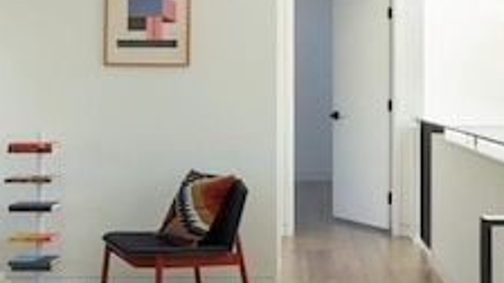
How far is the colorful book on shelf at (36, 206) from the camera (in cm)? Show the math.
Opposite edges: (8, 206), (56, 206)
Physical size ≈ 27.0 cm
Size in the image = 56 - 8 = 48 px
Focal length ≈ 850 px
Depth = focal length × physical size / size in the image = 850 × 27.0 / 48 = 478.1 cm
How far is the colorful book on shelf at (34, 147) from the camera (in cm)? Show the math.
Opposite edges: (6, 147), (55, 147)
Physical size ≈ 27.6 cm
Size in the image = 55 - 6 = 49 px
Depth = focal length × physical size / size in the image = 850 × 27.6 / 49 = 478.8 cm
